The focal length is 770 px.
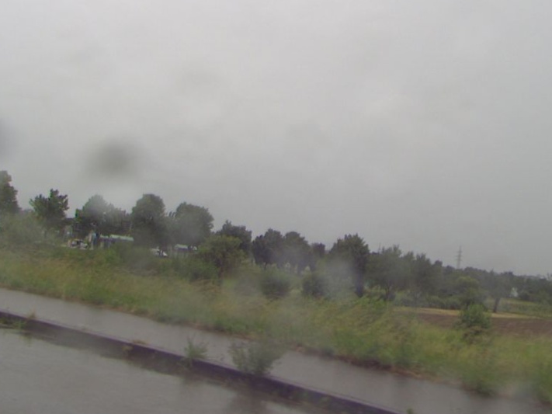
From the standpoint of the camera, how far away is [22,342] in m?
10.7

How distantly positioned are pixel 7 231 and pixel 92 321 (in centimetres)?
6618

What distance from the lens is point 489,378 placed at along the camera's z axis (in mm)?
9331

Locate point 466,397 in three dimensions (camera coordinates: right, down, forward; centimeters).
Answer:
(230, 220, 906)

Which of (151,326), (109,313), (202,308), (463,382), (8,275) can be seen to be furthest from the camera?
(8,275)

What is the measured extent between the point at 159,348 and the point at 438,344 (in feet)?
13.2

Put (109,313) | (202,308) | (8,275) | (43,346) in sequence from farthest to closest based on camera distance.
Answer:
(8,275) → (202,308) → (109,313) → (43,346)

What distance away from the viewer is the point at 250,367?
28.3 ft

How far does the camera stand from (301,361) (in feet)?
34.1

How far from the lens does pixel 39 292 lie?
45.7 ft

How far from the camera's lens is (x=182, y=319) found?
12.2 metres

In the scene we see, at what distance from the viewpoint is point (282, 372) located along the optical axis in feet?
30.8

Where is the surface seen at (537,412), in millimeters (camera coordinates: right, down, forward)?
(2956, 2228, 8492)

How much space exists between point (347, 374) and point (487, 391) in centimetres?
185

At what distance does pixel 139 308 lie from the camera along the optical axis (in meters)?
13.1

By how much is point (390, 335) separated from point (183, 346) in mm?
3242

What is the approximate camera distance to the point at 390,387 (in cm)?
928

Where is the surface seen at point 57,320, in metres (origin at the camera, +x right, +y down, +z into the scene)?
(-3.25, 1.63, 11.46)

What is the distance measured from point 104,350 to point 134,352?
510 millimetres

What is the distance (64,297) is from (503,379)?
7946 millimetres

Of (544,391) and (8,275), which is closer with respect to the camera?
(544,391)

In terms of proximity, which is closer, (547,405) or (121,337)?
(547,405)

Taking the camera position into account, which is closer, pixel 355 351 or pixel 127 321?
pixel 355 351
